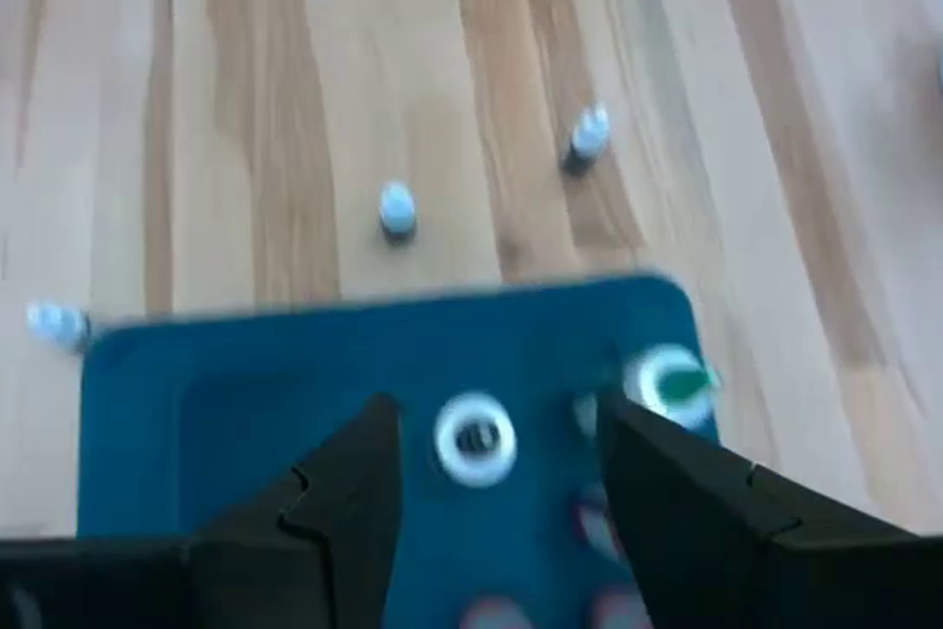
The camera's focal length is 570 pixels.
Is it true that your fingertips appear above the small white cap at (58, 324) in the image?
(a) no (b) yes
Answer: (a) no
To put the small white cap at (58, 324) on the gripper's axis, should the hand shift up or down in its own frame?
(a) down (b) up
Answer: (a) down
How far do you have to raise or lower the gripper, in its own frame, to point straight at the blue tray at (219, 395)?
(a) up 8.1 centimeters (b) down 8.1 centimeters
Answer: (b) down 8.1 centimeters
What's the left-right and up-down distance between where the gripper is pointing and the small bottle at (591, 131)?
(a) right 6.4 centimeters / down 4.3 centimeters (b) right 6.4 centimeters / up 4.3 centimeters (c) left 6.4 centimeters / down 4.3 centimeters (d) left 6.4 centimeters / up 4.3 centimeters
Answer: (b) right 6.4 centimeters / up 4.3 centimeters
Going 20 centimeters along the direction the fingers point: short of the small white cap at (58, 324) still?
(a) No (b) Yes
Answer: (a) No
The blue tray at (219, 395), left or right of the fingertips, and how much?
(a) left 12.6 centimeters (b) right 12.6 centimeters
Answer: (a) left 12.6 centimeters
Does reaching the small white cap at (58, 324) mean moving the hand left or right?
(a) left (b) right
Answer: (a) left
